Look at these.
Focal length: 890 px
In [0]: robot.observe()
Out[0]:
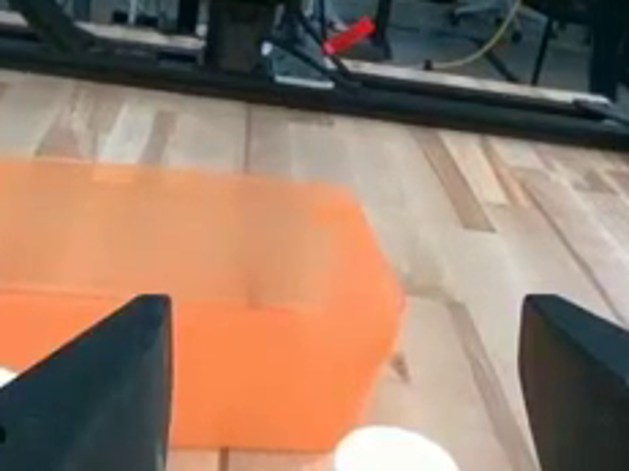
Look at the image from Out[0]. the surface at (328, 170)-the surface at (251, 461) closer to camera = surface at (251, 461)
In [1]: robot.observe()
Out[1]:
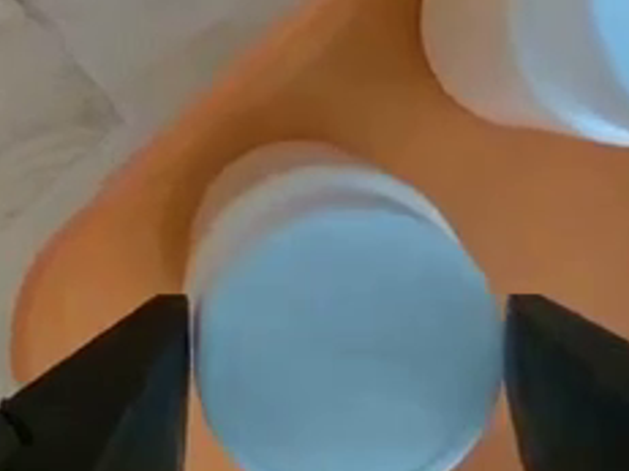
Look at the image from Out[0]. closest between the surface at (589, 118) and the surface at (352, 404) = surface at (352, 404)
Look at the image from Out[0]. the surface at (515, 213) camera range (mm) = 619
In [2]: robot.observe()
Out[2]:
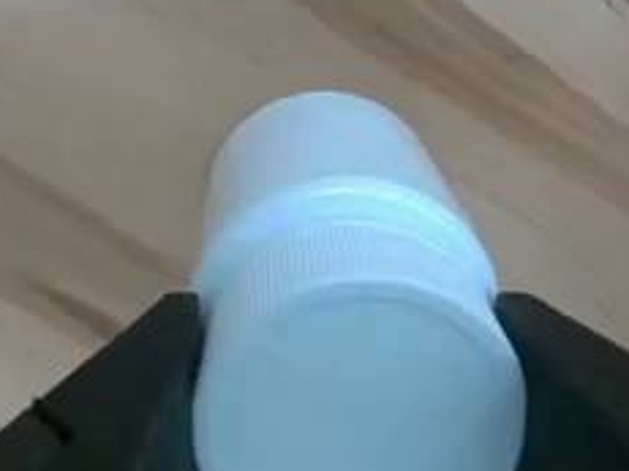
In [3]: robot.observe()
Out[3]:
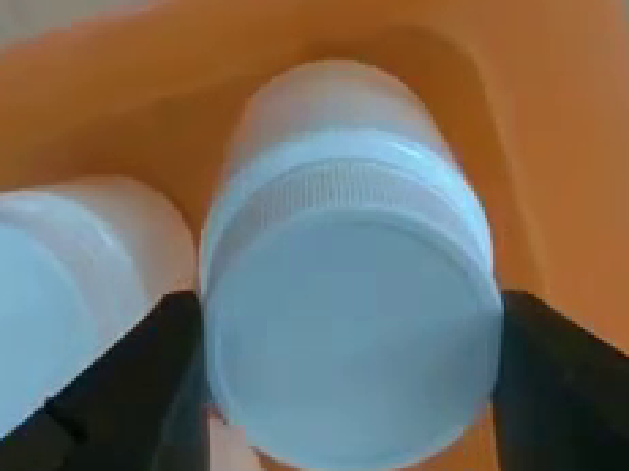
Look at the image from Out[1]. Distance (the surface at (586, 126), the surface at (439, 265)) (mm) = 33
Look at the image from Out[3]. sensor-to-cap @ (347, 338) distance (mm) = 102
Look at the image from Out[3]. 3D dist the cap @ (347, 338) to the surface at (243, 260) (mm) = 15
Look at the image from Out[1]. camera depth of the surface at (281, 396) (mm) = 100
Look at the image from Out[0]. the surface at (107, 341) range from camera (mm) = 91
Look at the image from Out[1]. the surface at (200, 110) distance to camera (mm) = 164
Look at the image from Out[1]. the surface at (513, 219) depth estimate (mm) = 175
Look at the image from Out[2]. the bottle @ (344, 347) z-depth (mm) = 90
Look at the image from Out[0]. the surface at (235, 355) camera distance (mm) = 321
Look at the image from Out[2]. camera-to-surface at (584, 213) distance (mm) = 168
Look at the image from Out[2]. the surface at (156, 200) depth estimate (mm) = 165
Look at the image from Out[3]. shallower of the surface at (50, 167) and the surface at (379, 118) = surface at (379, 118)
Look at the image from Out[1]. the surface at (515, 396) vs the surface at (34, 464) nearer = surface at (34, 464)
